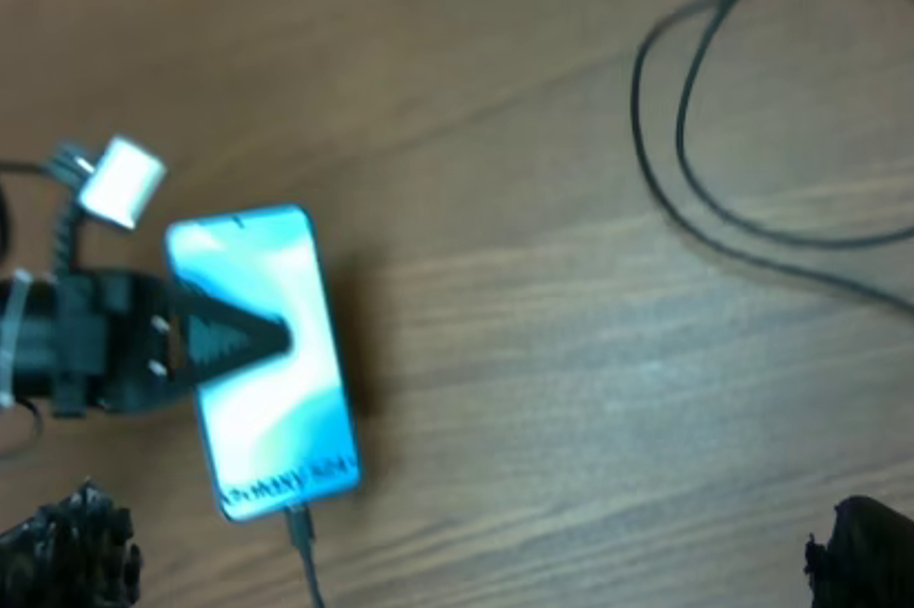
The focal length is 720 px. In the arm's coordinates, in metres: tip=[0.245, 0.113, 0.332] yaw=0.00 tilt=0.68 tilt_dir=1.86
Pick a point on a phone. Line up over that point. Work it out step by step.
Phone: at (276, 413)
Where the gripper would land: (620, 451)
Gap right in the picture ≈ -0.173 m
Gap up in the picture ≈ 0.019 m
Picture right, in the arm's axes = (cos(yaw), sin(yaw)) = (cos(0.00), sin(0.00)) = (1.000, 0.000)
Picture up, in the arm's axes = (-sin(yaw), cos(yaw)) = (0.000, 1.000)
Move = gap right × picture right + gap up × picture up = -0.173 × (1.000, 0.000) + 0.019 × (0.000, 1.000) = (-0.173, 0.019) m
New position = tip + move = (0.245, 0.113) + (-0.173, 0.019) = (0.072, 0.132) m
Length of the move = √((-0.173)² + 0.019²) = 0.174 m
Lined up before the move (within 0.02 m)? 0.174 ≥ 0.02, so no
